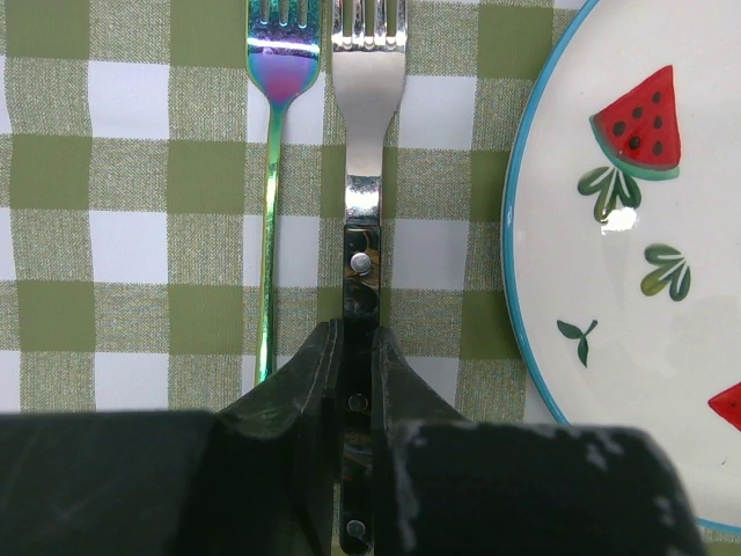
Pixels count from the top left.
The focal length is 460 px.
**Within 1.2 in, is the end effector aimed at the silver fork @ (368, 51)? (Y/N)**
N

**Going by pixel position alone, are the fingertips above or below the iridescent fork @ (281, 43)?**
below

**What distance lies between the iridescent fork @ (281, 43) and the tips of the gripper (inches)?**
3.8

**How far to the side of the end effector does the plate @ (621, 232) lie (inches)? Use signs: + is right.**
+3.4

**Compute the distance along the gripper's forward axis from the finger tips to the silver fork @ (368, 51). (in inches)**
2.5

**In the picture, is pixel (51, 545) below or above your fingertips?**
below

